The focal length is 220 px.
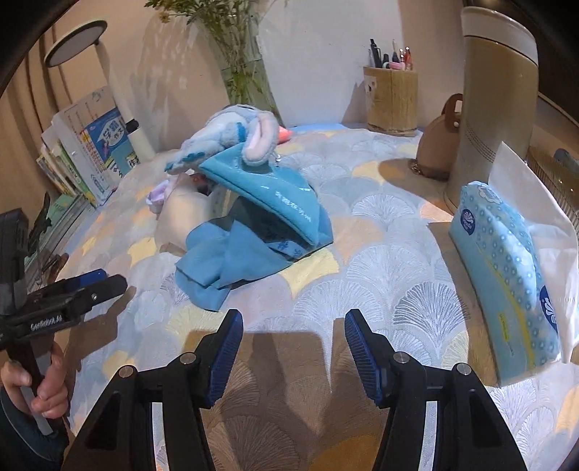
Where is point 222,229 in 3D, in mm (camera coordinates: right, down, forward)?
(-52, -20, 162)

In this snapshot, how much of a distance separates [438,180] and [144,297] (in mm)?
322

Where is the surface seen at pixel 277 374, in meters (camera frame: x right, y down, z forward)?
(-0.009, 0.068, 0.117)

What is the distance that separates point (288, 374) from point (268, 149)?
155 millimetres

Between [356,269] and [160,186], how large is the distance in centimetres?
22.6

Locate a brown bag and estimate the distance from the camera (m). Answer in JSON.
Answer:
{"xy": [438, 145], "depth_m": 0.172}

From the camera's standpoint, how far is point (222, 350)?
8.3 cm

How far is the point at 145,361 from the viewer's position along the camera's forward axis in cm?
13.2

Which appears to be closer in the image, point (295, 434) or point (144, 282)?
point (295, 434)

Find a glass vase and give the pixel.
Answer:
(246, 73)

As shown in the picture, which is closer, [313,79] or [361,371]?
[361,371]

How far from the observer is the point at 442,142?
166mm

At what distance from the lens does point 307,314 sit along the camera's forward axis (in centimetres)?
13.9

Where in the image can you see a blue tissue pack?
(506, 272)

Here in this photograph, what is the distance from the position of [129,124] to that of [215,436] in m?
0.61

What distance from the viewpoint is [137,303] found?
17.0cm

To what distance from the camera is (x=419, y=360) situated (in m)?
0.10

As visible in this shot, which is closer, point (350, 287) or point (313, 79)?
point (350, 287)

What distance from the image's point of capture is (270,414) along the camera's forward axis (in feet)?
0.34

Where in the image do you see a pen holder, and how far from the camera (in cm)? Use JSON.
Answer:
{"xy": [391, 98], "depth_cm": 24.3}

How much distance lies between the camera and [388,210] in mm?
181

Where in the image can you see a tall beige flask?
[488,109]

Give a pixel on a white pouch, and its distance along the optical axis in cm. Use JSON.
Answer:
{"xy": [184, 210], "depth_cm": 16.7}
